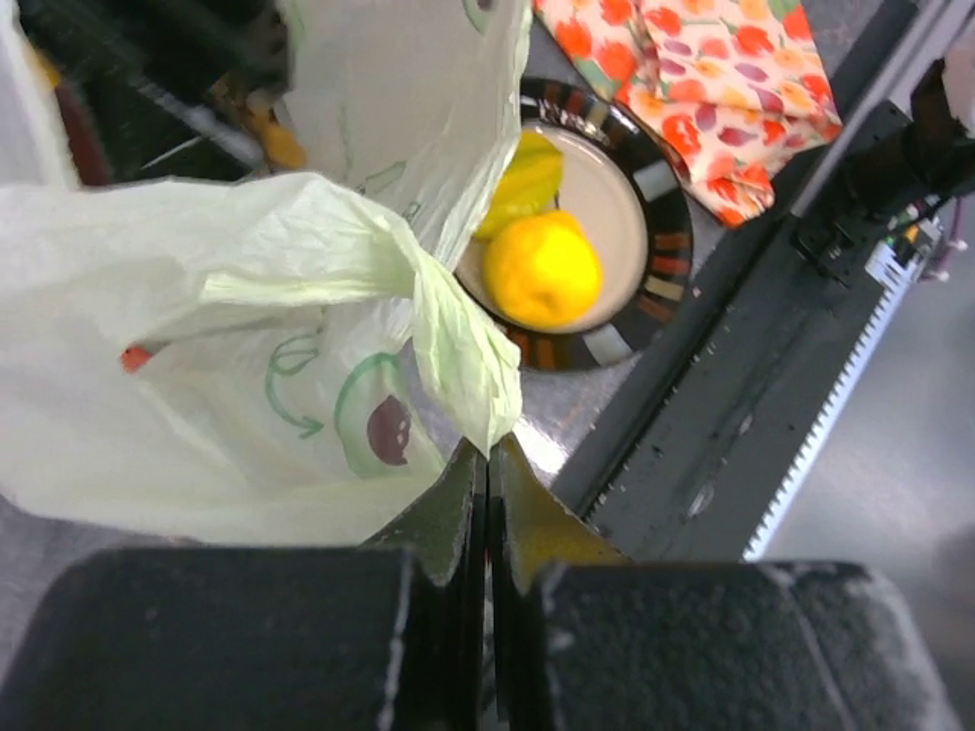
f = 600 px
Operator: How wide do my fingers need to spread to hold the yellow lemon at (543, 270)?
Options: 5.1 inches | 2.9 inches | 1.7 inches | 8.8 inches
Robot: 2.9 inches
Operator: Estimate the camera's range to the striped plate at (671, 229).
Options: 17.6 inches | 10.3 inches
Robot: 17.6 inches
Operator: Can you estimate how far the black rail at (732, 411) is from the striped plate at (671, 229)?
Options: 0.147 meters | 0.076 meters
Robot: 0.147 meters
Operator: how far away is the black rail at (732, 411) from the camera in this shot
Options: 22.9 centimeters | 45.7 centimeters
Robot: 45.7 centimeters
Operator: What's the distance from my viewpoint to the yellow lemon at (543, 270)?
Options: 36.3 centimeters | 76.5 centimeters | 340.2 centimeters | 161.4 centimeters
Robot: 36.3 centimeters
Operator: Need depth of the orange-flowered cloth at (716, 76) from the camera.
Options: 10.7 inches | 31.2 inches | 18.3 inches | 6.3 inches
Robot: 18.3 inches
